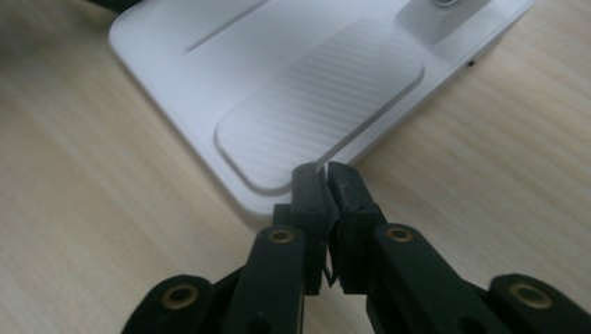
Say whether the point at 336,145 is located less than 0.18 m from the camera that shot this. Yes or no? yes
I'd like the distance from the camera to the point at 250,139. 0.118 m
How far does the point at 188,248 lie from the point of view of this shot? 0.120 m
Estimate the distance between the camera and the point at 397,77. 0.126 m
